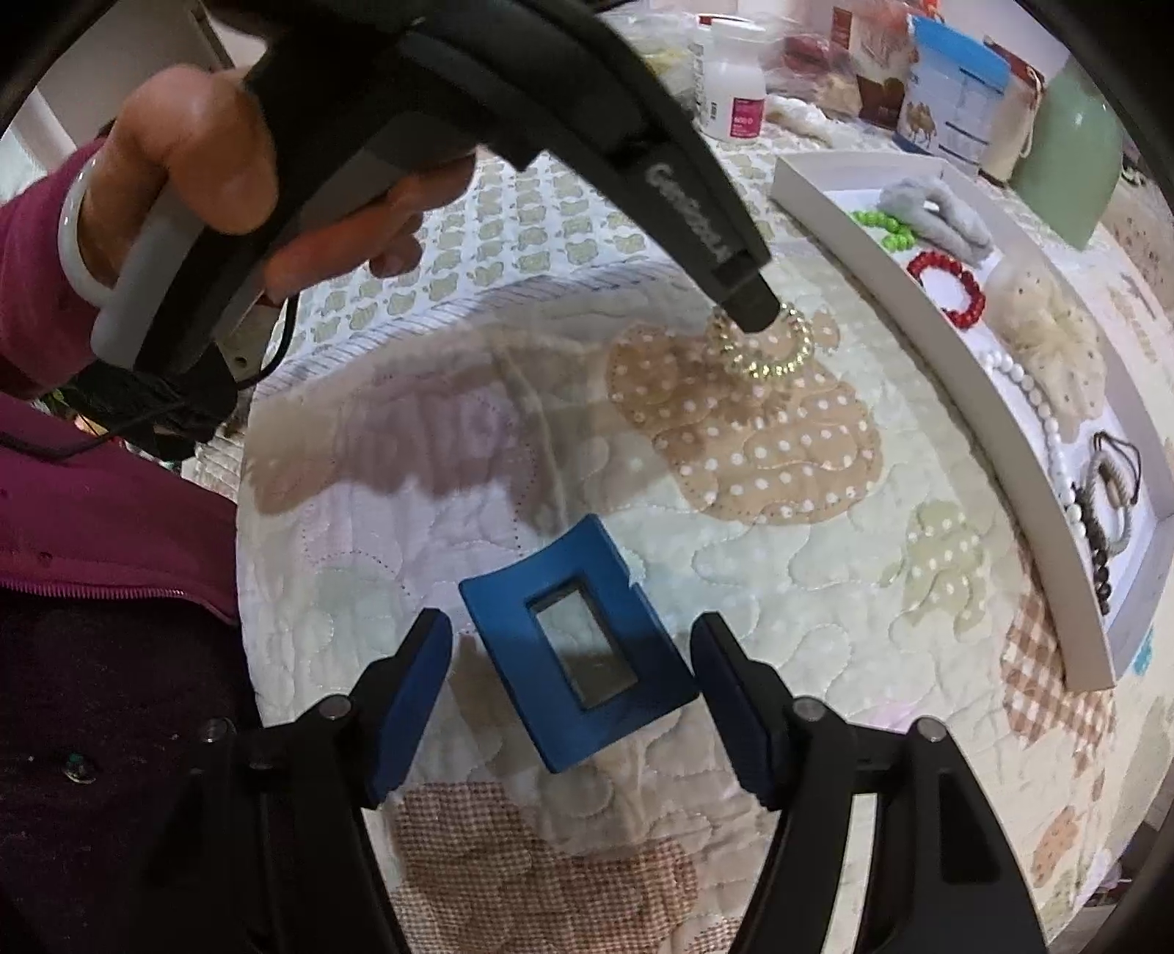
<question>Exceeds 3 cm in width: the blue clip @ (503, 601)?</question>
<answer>Yes.</answer>
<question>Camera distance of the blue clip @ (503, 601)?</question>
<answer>About 13.3 cm.</answer>
